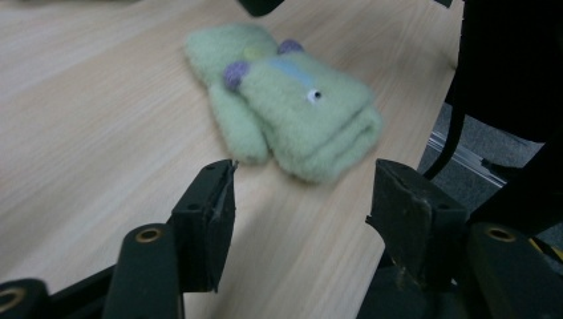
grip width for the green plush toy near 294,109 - 114 mm
